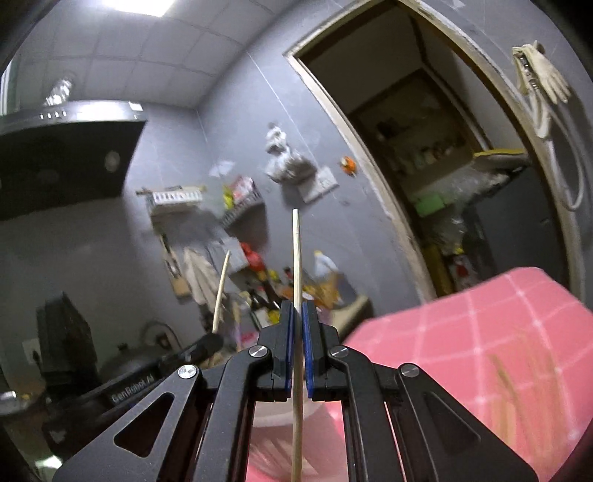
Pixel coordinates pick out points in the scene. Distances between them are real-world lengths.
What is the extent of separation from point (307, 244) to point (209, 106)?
3.833ft

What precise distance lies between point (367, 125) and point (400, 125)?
1.100 feet

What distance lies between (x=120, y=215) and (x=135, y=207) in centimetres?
8.9

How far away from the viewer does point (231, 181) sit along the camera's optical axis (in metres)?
1.235

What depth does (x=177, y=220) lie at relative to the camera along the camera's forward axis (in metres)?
0.987

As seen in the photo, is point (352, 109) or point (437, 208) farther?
point (352, 109)

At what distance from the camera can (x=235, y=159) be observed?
1.186 metres

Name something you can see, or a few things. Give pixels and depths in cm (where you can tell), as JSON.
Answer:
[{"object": "range hood", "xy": [67, 148]}, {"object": "cloth", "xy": [463, 334], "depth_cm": 27.9}, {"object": "glove", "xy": [541, 74]}]

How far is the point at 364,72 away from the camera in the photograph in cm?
143.8

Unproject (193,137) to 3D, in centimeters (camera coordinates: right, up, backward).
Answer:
(-65.1, 71.4, -124.9)

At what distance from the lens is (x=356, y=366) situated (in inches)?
2.75

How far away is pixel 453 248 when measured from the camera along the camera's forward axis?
162.6 cm

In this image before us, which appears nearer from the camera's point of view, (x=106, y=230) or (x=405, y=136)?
(x=106, y=230)

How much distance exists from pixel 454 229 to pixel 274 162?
5.290 feet

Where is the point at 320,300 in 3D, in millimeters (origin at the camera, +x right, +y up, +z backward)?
(109, -216, -919)

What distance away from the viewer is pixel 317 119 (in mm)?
874

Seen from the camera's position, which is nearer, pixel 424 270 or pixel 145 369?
pixel 145 369

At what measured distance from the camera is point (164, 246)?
2.911ft
